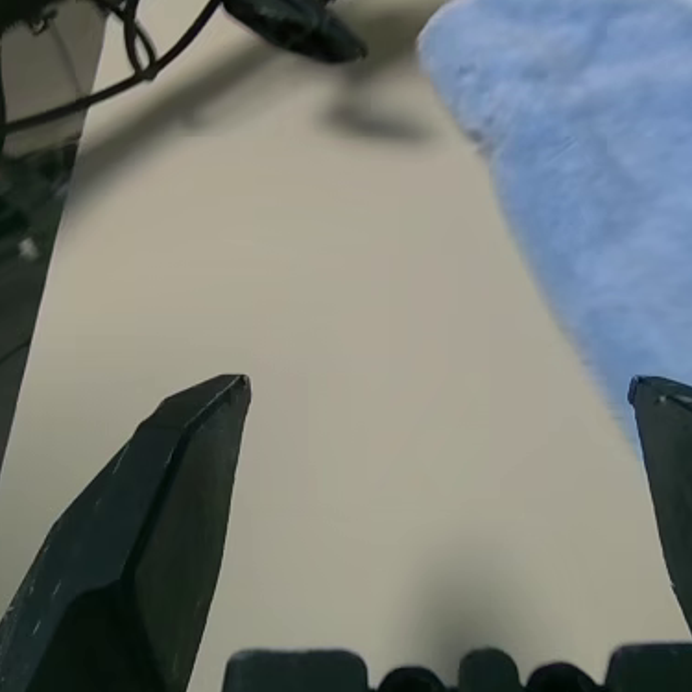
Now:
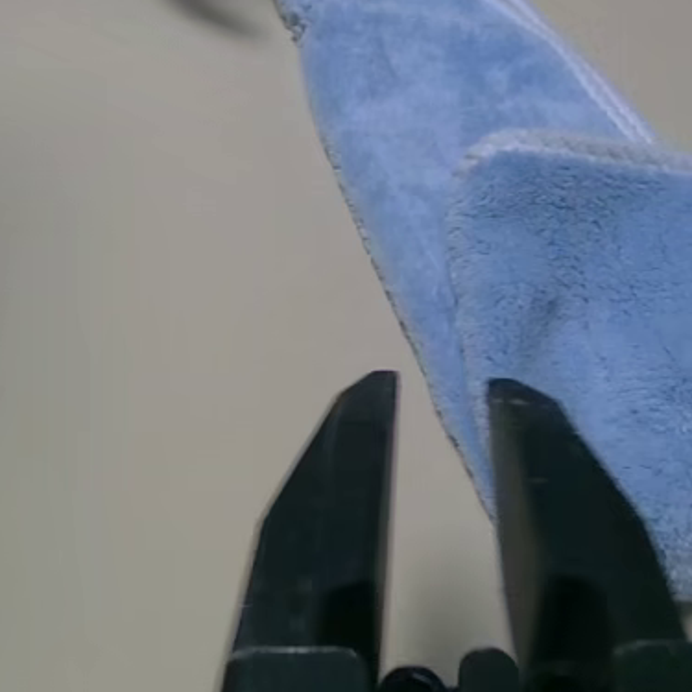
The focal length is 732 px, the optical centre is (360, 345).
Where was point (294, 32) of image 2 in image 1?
[479, 146]
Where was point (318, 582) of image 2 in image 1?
on the gripper
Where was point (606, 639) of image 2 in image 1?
on the gripper
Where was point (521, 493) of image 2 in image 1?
on the gripper
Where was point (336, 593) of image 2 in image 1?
on the gripper
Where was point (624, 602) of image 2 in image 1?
on the gripper
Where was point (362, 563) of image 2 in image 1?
on the gripper
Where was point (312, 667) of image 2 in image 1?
on the gripper
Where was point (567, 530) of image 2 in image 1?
on the gripper
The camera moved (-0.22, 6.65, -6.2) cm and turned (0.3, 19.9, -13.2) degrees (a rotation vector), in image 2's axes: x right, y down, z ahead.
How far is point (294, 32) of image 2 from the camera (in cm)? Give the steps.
Match in image 1: (479, 146)
Lens distortion: small
Without the rotation = (479, 146) rotated by (-0.3, -19.9, 13.2) degrees = (266, 154)
Shift in y = 154 - 32 = 122 px
Pixels from centre = 154 - 345 = -191 px
Depth = (focal length · move down - pixels from centre · move ahead) / shift = (732 · 6.65 - (-191) · (-6.2)) / 122 = (4867.8 - 1184.2) / 122 = 3683.6 / 122 = 30.2 cm
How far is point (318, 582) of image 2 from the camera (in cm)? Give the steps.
Match in image 1: it moves with the camera, so can't triangulate
Depth ≈ 7.8 cm
